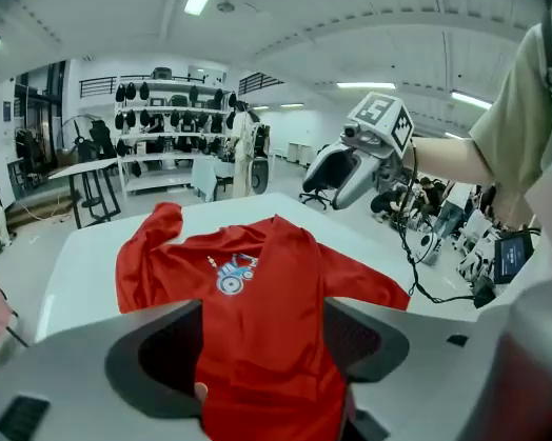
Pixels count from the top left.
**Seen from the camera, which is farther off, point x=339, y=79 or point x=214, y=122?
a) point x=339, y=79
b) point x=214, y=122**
a

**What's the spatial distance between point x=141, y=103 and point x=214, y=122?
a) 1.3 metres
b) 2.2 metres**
a

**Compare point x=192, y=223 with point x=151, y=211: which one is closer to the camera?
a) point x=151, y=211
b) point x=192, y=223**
b

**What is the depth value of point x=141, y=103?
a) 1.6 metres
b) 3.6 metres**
a

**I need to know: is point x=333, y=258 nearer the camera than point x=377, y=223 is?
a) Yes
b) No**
a

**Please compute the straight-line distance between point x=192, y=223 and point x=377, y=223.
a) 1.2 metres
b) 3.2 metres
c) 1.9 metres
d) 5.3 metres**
b

